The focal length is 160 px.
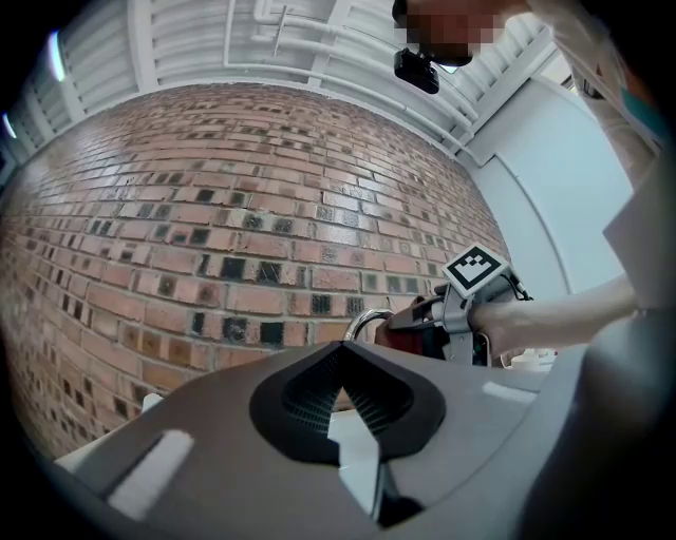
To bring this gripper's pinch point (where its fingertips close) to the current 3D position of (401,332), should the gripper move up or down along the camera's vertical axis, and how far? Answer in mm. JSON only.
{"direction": "down", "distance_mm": 51}

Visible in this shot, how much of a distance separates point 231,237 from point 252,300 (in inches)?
5.99

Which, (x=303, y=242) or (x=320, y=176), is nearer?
(x=303, y=242)

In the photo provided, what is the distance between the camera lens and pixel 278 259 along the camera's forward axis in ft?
1.124

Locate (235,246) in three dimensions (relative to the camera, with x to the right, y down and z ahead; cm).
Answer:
(-23.0, -4.8, 31.5)

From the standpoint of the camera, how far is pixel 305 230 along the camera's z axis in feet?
1.266

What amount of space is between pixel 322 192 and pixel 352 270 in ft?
0.826

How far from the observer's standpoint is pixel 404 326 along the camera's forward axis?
224mm

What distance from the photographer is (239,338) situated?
0.263m

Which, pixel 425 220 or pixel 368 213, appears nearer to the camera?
pixel 368 213

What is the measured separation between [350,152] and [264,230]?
50.0 cm

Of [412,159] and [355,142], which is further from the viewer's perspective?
[412,159]

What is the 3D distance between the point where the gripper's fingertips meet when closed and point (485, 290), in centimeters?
17.3

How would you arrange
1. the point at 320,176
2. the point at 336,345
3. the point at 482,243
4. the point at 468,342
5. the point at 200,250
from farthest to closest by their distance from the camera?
the point at 482,243
the point at 320,176
the point at 200,250
the point at 468,342
the point at 336,345

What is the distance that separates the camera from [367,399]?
8.2 centimetres

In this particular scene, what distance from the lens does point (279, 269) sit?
33.5cm

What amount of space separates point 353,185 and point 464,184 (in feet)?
3.810

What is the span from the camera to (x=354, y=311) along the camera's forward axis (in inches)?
14.20

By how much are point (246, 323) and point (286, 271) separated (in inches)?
5.32

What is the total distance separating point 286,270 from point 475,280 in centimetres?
33.0

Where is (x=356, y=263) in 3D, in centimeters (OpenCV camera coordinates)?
(4.5, -1.2, 40.4)

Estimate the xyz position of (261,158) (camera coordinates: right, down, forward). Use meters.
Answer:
(-0.245, -0.348, 0.419)

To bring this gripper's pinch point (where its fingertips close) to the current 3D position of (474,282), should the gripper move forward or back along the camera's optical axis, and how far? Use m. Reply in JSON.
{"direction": "forward", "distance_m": 0.038}

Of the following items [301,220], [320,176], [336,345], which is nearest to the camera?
[336,345]

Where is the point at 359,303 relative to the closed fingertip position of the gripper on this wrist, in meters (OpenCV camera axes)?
(0.042, 0.031, 0.262)

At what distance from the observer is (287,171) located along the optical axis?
43.4 centimetres

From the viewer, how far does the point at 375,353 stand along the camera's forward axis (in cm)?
8.6
